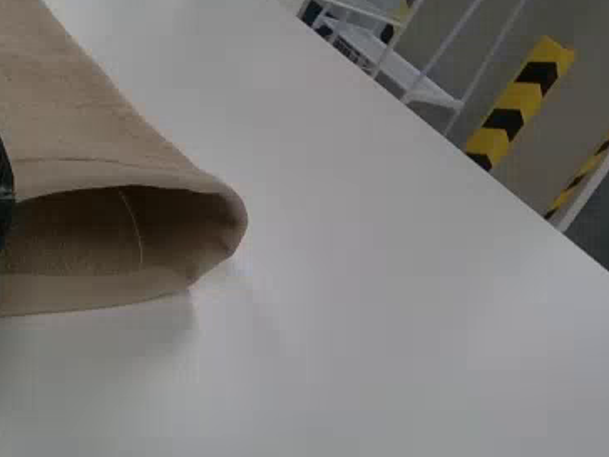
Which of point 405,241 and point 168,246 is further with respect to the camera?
point 405,241

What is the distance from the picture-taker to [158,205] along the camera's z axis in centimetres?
29.8

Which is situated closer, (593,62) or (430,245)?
(430,245)

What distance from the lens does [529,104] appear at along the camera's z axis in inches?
90.83

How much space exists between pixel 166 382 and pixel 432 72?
7.980 ft

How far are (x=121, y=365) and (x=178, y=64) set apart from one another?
322mm

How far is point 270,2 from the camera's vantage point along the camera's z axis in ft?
2.589

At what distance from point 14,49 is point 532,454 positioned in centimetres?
35.0

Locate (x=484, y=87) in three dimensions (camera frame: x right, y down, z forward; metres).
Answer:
(0.632, -0.502, 2.389)

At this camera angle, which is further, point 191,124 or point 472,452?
point 191,124

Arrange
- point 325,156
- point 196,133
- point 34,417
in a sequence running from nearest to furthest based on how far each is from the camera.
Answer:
point 34,417 < point 196,133 < point 325,156

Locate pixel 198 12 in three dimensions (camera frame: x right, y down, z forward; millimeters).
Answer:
(-104, -213, 630)

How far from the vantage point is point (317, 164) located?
47.3 cm

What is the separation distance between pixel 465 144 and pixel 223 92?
2.056 metres

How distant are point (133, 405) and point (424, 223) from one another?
0.293 meters

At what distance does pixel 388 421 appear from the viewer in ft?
0.964

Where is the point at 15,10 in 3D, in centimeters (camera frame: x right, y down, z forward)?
(-18.8, -14.2, 40.6)

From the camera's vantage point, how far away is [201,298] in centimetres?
29.6

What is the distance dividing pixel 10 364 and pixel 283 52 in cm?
49.6

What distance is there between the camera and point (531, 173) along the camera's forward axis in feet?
8.779

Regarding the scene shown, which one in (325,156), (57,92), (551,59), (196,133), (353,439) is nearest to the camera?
(353,439)

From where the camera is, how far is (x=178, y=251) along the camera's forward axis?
29.5 cm

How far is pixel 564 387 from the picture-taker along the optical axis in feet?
1.272
